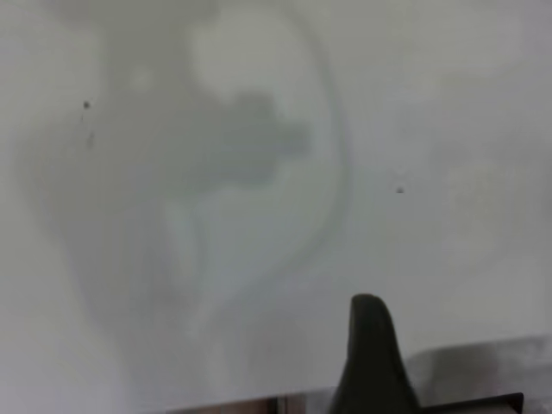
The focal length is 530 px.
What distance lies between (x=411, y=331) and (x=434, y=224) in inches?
3.55

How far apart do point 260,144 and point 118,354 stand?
18.2cm

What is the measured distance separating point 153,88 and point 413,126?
175mm

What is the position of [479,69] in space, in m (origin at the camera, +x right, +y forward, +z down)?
(0.133, 0.361, -0.098)

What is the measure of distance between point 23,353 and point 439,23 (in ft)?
1.168

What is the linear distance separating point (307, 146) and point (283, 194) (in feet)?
0.122

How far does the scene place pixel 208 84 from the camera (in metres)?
0.332

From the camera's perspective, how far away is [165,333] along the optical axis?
1.253ft

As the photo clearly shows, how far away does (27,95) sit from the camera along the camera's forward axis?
1.034 feet

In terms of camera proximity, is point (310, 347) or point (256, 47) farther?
point (310, 347)

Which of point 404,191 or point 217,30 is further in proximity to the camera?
point 404,191

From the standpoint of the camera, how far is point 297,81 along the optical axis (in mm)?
342

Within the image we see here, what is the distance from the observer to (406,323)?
417mm

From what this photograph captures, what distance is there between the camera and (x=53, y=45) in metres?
0.309

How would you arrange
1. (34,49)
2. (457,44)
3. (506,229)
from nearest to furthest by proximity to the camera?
(34,49) < (457,44) < (506,229)

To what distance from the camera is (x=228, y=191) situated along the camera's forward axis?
0.357 metres

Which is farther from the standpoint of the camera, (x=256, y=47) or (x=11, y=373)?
(x=11, y=373)

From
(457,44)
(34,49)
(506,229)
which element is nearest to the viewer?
(34,49)

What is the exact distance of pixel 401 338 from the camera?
42.1 cm

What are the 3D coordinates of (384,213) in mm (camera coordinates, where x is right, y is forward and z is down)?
(74, 384, 0)

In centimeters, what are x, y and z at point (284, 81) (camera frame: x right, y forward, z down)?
(0.1, 34.0, -8.5)

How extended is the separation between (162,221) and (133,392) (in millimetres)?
135

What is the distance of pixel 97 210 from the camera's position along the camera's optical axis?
34.5 cm
